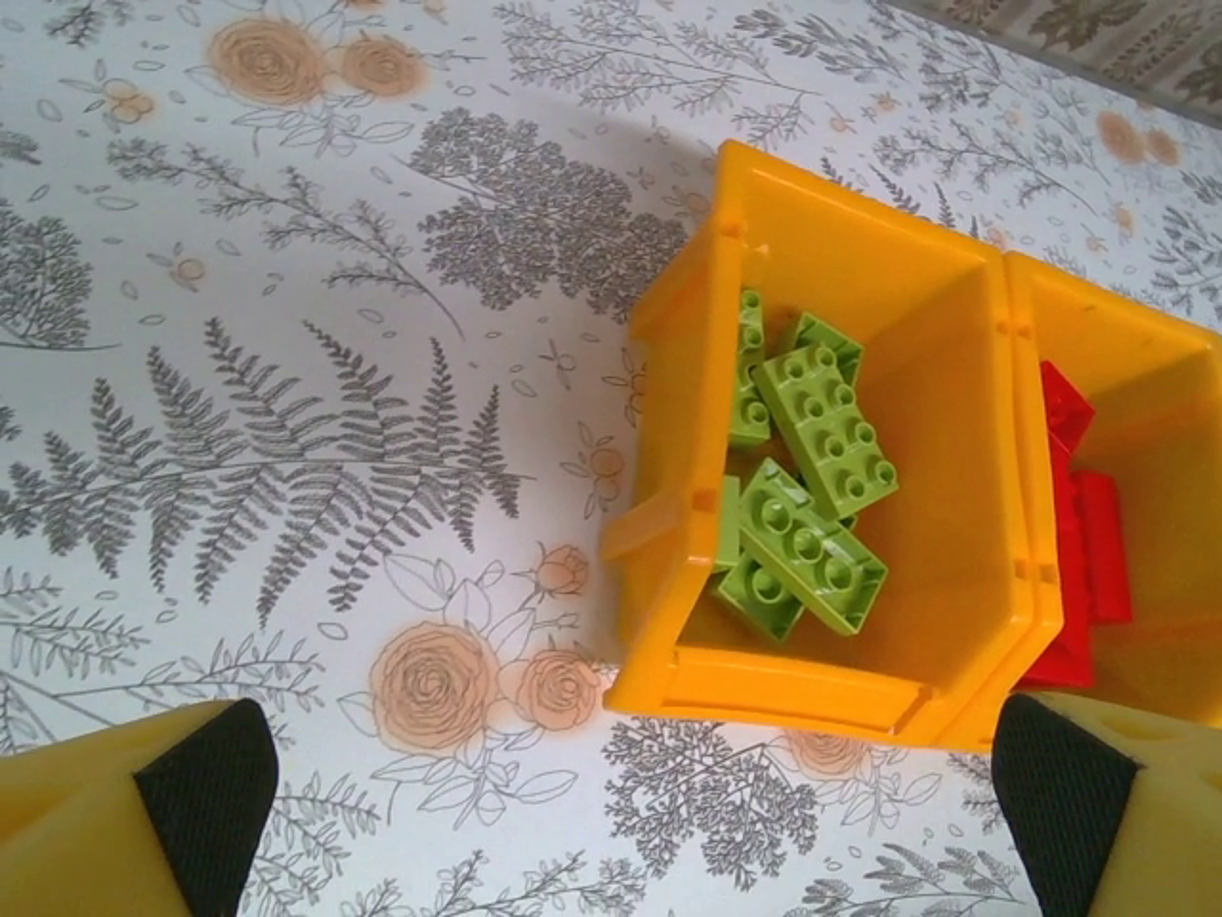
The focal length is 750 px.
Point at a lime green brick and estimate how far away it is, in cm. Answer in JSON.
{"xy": [829, 438], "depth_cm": 26.9}
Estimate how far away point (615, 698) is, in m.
0.22
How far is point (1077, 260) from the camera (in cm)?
42.1
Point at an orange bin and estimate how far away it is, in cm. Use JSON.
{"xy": [965, 612], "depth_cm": 24.2}
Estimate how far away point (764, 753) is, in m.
0.27
